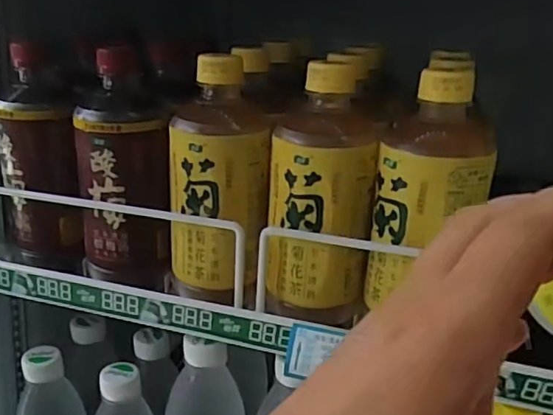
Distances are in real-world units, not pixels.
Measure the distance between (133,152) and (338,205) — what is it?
0.143 m

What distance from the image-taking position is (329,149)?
34.5 centimetres

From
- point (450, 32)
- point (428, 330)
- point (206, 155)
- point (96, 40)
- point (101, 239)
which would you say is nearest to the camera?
point (428, 330)

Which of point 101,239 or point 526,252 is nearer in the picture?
point 526,252

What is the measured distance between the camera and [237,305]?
0.387m

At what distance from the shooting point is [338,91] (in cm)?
35.5

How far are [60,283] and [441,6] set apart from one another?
0.704m

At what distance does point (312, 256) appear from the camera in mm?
371

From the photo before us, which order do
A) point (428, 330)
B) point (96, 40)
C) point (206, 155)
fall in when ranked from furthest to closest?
1. point (96, 40)
2. point (206, 155)
3. point (428, 330)

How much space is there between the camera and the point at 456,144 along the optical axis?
342 mm

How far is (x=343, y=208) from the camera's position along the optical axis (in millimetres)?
359

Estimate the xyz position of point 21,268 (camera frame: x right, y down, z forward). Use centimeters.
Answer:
(-19.8, 4.7, 43.0)

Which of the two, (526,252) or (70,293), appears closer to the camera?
(526,252)

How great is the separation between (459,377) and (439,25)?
0.831m

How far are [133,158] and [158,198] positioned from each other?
0.113ft

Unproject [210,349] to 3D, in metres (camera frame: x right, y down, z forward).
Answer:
(-0.048, 0.104, 0.409)

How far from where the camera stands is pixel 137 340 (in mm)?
500

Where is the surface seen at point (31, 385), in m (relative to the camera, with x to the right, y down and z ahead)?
(-0.208, 0.151, 0.465)

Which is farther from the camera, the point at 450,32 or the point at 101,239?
the point at 450,32

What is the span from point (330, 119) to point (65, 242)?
225mm

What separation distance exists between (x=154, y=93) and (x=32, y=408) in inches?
11.29

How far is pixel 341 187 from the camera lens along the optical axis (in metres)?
0.354

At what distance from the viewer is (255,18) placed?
887 mm
